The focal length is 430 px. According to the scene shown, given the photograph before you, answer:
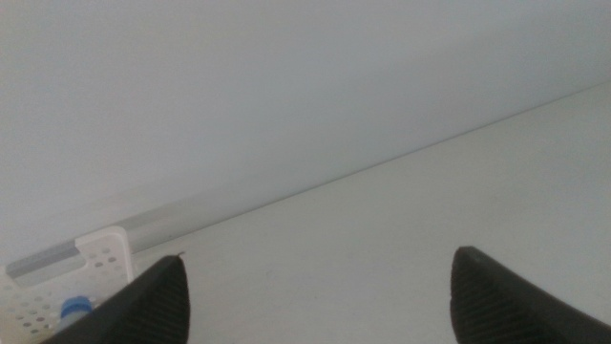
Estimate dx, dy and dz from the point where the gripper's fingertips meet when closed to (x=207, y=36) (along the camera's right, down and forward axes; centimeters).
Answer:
(-11.5, -17.8, 35.3)

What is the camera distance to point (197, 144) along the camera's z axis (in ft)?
1.829

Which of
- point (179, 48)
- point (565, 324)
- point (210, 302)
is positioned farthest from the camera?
point (210, 302)

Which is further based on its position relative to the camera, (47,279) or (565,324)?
(47,279)

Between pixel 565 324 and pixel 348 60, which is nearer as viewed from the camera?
pixel 565 324

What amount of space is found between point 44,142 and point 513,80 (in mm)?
665

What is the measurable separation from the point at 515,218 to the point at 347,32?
337 millimetres

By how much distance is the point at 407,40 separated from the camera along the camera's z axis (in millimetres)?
570

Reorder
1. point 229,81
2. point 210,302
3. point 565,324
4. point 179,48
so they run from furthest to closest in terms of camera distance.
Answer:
point 210,302 → point 229,81 → point 179,48 → point 565,324

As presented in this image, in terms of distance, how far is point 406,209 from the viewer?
2.066ft

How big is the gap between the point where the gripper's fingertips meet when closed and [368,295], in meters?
0.448

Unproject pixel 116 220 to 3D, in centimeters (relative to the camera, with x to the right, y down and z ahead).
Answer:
(-26.3, 6.3, 59.1)

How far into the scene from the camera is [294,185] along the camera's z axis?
0.670 metres

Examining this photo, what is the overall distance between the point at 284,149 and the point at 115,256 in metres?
0.256

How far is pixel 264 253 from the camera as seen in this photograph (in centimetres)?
61.0

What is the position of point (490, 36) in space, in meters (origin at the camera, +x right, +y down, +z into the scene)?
(0.257, -0.196, 0.619)

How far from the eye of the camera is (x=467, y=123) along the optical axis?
72.1cm

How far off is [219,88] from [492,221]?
403 mm

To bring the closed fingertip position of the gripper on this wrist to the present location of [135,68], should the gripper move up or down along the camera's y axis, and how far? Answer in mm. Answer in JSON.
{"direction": "up", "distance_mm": 142}

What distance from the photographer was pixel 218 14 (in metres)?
0.462

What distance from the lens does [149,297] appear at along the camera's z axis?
91mm

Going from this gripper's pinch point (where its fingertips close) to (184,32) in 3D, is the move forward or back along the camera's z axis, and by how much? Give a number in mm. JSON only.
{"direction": "forward", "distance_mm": 341}

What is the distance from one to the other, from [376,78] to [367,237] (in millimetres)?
220

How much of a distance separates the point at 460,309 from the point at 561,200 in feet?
1.906

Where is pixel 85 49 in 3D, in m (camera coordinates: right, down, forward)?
(-0.226, -0.126, 0.437)

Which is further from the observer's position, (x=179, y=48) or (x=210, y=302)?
(x=210, y=302)

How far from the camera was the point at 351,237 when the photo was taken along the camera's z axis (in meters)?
0.609
